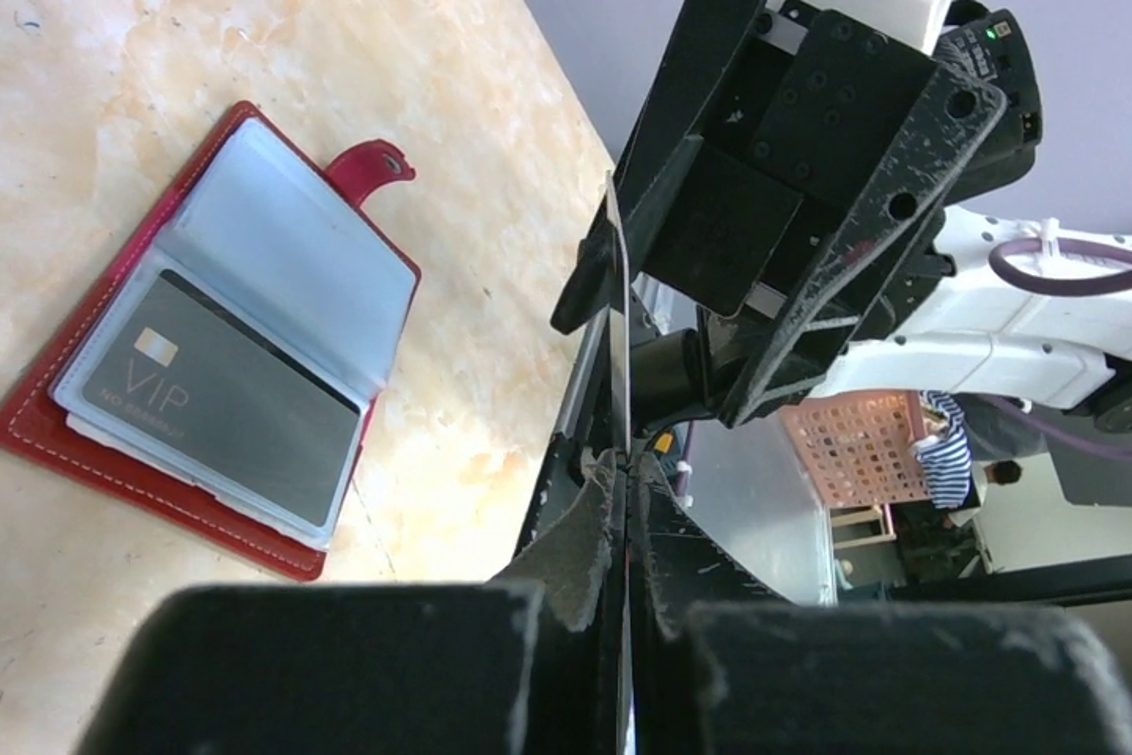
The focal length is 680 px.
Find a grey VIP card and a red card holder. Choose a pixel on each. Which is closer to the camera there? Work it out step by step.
Grey VIP card: pixel (192, 381), depth ≈ 21.1 cm
Red card holder: pixel (30, 431), depth ≈ 17.4 cm
Compare the depths: 17.4 < 21.1
Answer: red card holder
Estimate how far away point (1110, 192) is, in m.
0.670
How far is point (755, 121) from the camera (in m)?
0.211
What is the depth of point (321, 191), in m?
0.276
